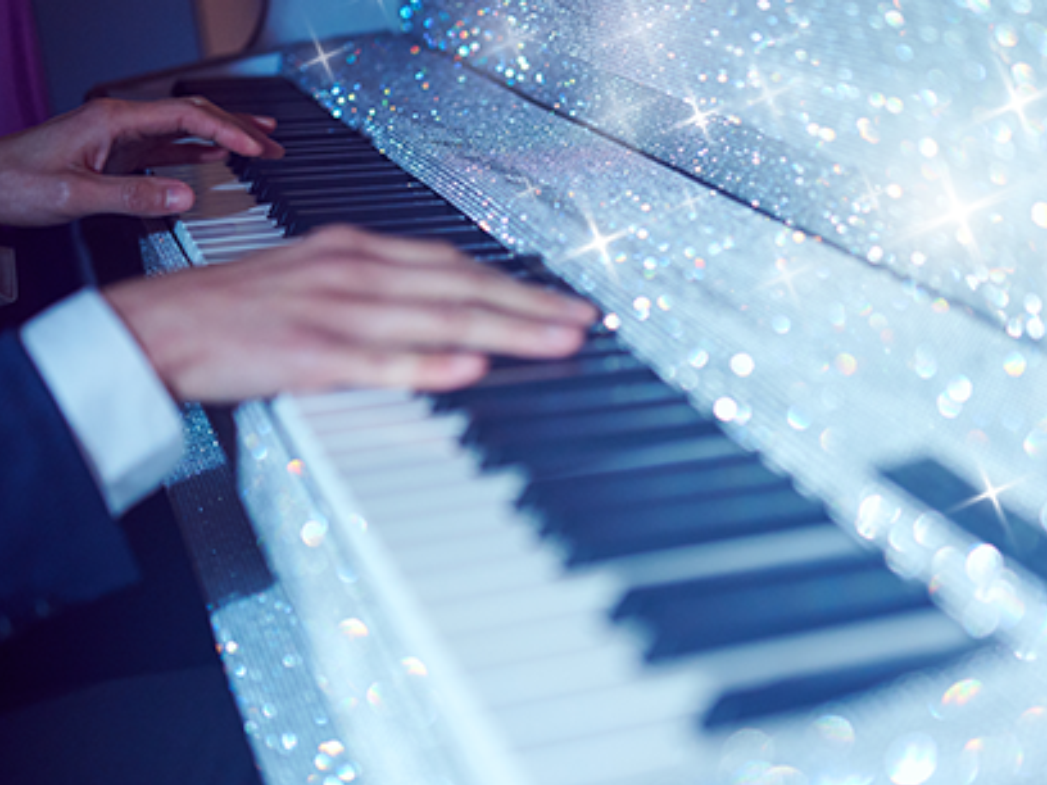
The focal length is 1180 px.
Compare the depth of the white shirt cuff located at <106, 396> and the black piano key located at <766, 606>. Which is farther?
the white shirt cuff

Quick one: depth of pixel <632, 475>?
37.5 centimeters

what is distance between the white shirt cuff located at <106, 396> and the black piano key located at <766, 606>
24.6 centimeters

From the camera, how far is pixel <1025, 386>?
38.2 centimeters

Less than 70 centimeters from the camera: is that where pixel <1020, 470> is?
yep

